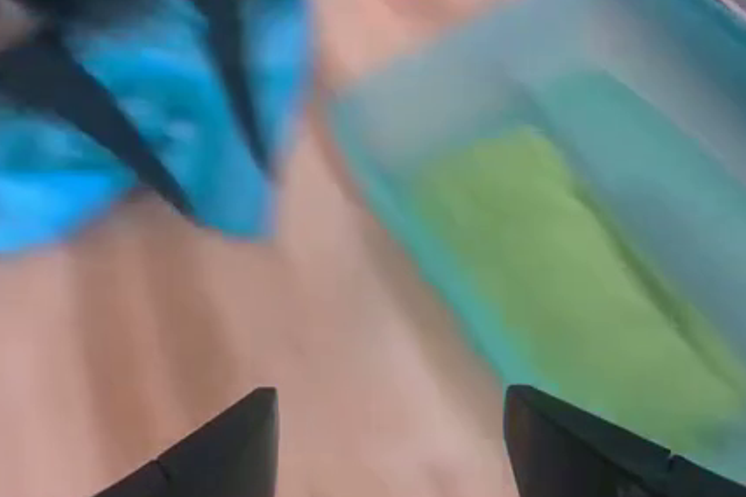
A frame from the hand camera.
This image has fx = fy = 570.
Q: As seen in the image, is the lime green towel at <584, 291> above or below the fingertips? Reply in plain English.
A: In the image, the lime green towel at <584, 291> is above the fingertips.
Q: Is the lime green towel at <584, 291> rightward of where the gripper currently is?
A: Yes
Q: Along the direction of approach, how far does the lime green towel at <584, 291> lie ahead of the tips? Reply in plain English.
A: The fingertips would draw even with the lime green towel at <584, 291> after a forward move of 13.6 cm.
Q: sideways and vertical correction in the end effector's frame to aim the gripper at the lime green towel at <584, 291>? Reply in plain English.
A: The sideways and vertical offset from the gripper's axis to the lime green towel at <584, 291> is 9.7 cm right and 2.3 cm down.
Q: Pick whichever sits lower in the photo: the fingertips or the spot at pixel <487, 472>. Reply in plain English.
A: In the photo, the spot at pixel <487, 472> appears lower than the fingertips.
